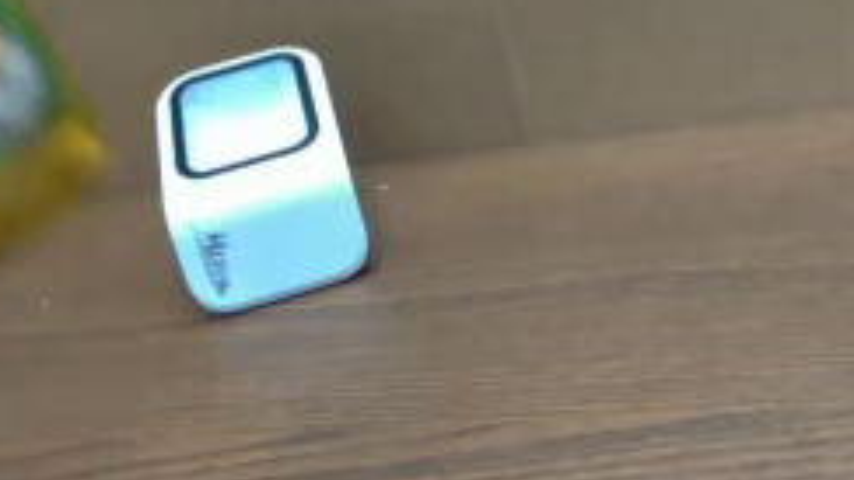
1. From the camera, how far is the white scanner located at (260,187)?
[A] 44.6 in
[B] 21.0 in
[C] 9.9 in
[B]
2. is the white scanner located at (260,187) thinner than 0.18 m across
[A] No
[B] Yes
[B]
